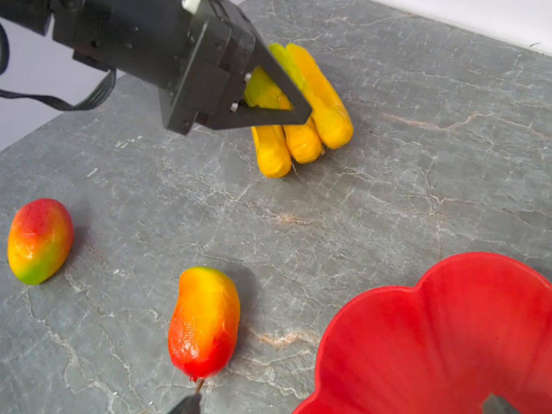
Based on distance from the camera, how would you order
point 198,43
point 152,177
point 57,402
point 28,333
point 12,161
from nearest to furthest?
point 198,43
point 57,402
point 28,333
point 152,177
point 12,161

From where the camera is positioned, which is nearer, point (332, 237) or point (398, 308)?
point (398, 308)

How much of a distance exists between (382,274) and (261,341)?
0.114 meters

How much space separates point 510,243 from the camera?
0.244 m

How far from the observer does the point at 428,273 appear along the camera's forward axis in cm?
20.2

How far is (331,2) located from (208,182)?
0.384m

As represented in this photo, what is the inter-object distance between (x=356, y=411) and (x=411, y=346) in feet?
0.182

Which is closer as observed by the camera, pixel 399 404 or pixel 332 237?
pixel 399 404

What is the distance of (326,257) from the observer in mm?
293

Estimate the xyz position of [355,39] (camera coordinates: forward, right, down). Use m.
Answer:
(0.483, 0.122, -0.231)

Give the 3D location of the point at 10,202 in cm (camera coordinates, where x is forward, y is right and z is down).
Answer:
(47.7, -31.8, -0.2)

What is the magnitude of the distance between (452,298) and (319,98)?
20.4 cm

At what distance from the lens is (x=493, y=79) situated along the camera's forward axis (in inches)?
14.06

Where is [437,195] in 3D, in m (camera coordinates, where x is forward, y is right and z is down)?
(0.293, 0.157, -0.011)

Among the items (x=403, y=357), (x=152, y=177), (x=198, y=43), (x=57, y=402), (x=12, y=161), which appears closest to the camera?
(x=198, y=43)

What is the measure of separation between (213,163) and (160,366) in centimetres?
21.4

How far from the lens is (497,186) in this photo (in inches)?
10.90

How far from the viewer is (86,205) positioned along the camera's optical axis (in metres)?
0.433

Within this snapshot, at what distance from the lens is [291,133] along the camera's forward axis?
0.301 metres

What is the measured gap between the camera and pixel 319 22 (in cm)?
53.7

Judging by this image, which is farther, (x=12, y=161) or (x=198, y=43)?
(x=12, y=161)

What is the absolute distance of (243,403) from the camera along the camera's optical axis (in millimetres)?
245

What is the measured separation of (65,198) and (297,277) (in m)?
0.318
